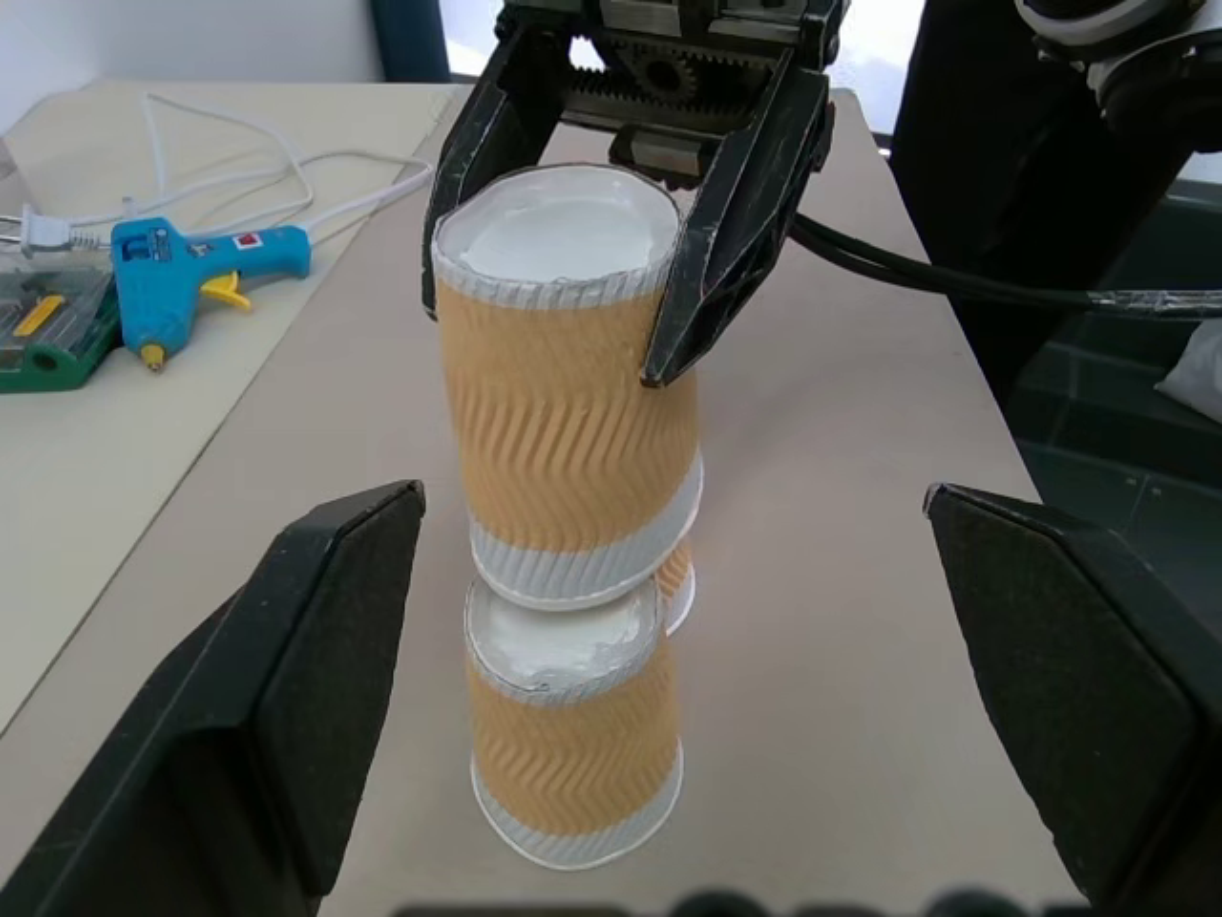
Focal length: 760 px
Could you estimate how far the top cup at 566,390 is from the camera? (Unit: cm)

about 14.2 cm

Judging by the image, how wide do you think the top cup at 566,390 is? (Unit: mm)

about 50 mm

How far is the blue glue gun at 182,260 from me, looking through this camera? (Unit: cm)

about 44.0 cm

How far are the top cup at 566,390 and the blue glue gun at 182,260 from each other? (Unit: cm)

about 39.7 cm

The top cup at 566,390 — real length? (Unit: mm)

about 95 mm

